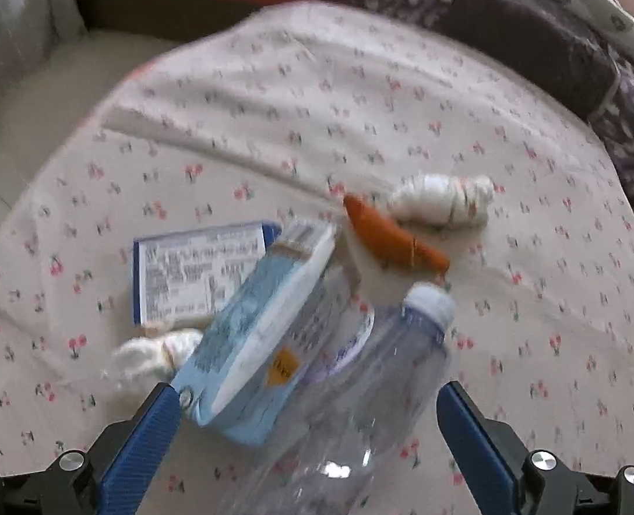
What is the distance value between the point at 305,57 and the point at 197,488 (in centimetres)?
38.5

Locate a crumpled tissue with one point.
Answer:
[444,198]

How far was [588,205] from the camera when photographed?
296mm

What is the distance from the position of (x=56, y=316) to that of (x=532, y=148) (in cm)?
44.6

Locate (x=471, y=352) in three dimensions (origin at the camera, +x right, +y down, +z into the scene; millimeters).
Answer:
(104, 61, 219)

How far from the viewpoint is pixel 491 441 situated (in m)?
0.073

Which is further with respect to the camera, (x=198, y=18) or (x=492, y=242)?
(x=198, y=18)

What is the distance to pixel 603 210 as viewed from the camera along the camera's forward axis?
0.298 metres

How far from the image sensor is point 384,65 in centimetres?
33.8

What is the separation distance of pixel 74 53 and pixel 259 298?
1.144m

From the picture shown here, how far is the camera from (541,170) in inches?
11.94

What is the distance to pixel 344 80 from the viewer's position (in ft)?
1.068

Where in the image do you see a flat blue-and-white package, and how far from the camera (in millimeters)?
(194,268), 207 millimeters

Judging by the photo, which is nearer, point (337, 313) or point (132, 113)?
point (337, 313)

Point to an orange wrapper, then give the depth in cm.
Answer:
(392, 239), 23.1 cm

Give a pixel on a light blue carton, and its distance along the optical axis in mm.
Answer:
(252, 338), 155 mm

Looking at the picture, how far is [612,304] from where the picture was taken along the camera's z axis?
248 millimetres

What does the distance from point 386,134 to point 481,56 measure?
26.2 cm

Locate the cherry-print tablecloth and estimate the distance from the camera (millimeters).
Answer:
(514,157), 304 millimeters

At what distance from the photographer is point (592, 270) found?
262 mm

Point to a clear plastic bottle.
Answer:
(345, 413)

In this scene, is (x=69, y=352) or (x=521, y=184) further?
(x=521, y=184)

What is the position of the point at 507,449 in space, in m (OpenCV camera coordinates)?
(0.047, 0.045, 0.069)
